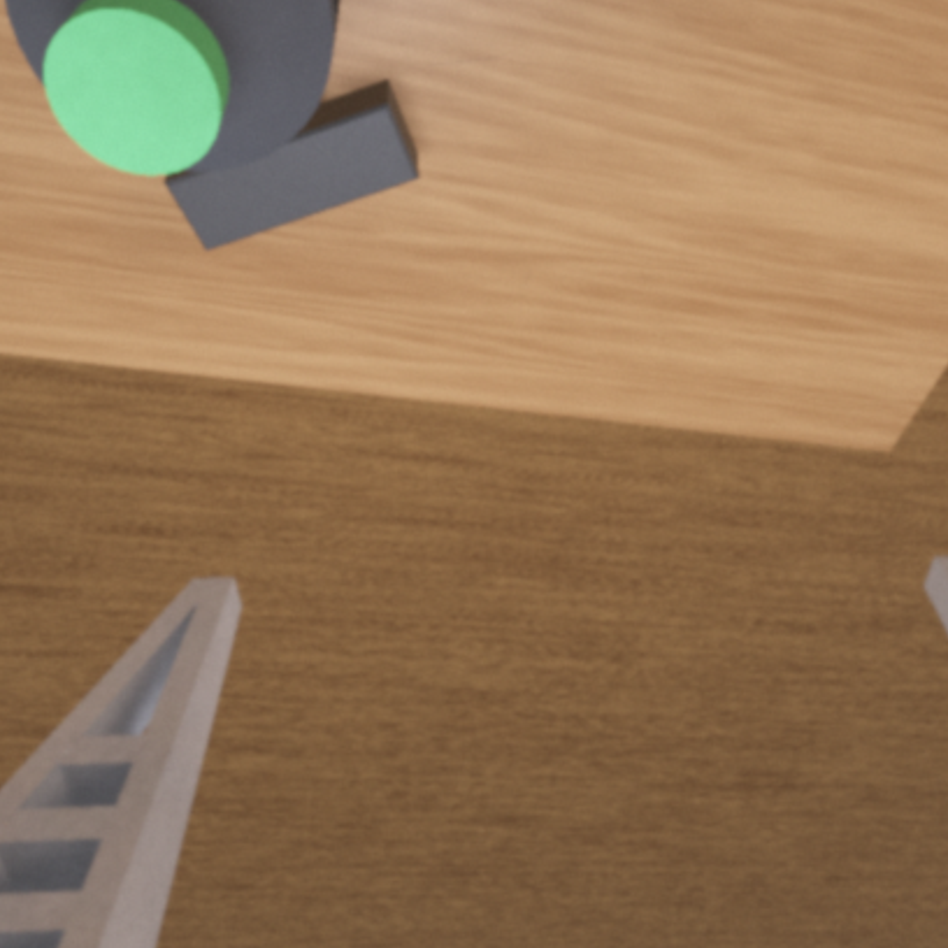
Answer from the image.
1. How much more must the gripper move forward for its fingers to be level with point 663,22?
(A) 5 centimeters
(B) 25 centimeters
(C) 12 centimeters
B
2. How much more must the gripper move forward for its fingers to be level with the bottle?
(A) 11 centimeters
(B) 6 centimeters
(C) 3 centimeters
A
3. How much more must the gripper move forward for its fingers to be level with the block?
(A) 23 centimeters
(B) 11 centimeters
A
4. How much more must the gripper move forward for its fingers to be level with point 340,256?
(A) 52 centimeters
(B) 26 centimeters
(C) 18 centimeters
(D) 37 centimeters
B
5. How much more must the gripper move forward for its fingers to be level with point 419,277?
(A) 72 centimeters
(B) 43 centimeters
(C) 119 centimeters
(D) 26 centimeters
D
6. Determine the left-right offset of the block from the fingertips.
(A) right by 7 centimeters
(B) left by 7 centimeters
B
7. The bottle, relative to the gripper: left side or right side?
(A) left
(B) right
A
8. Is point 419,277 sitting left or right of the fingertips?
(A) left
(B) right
A
